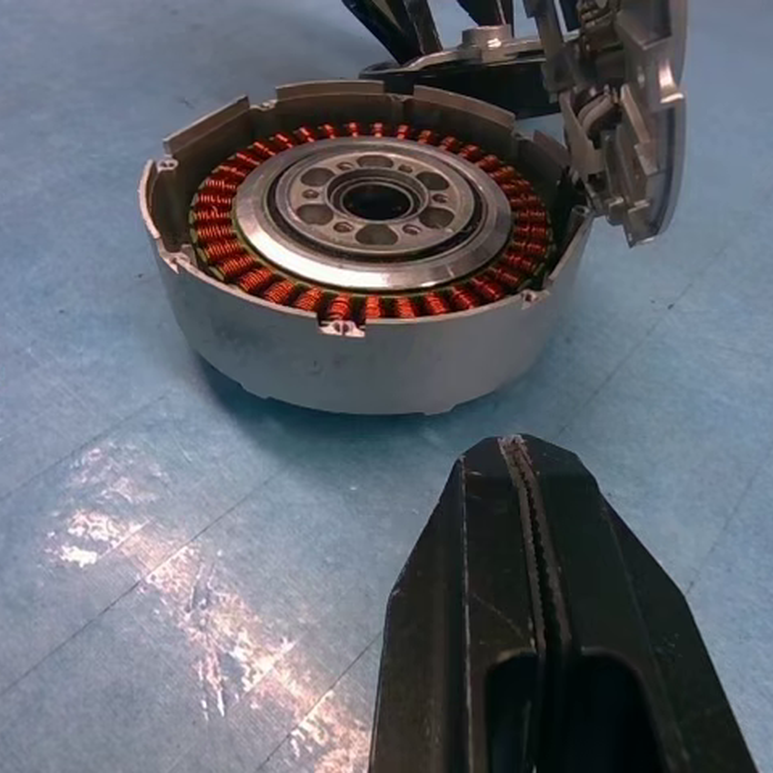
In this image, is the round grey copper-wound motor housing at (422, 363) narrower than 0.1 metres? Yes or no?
yes
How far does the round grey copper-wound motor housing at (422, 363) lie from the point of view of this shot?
11.7 centimetres
